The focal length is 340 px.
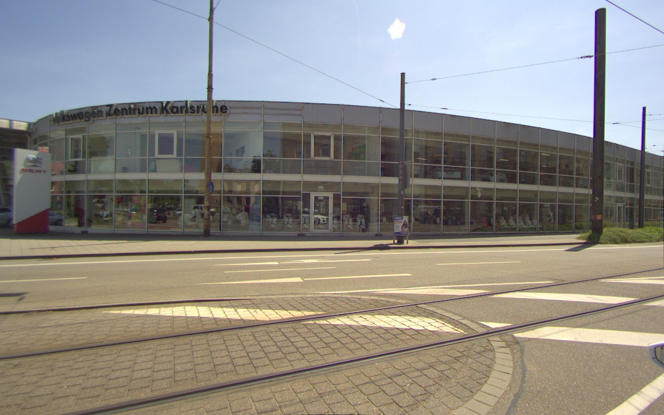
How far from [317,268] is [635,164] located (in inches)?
1428

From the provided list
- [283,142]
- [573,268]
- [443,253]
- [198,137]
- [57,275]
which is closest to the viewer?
[57,275]

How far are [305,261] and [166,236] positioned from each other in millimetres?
10084

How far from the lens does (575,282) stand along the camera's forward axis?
284 inches

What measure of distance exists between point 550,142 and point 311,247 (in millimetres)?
20121

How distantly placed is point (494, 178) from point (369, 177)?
30.5ft

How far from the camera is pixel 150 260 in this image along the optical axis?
1031 cm

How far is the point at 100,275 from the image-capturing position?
791 cm

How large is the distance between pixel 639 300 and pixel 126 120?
22590mm

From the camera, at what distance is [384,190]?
21.0m

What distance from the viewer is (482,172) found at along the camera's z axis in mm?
23493

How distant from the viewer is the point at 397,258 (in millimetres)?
10903

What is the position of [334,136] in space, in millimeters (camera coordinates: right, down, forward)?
(13, -4785, 23162)

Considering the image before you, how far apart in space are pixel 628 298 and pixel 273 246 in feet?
36.0

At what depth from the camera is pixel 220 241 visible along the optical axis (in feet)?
49.3

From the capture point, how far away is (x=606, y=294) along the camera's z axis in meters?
6.12

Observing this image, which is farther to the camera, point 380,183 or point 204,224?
point 380,183

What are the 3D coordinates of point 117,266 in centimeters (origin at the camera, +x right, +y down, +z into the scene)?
(-588, 147, 923)

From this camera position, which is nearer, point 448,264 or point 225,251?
point 448,264

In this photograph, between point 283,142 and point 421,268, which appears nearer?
point 421,268

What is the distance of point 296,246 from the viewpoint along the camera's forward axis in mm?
14076

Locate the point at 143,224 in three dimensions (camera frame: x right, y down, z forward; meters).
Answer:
(-11.58, 0.85, 20.61)

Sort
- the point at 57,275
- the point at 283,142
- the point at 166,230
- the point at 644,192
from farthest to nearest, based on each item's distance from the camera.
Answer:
1. the point at 644,192
2. the point at 283,142
3. the point at 166,230
4. the point at 57,275
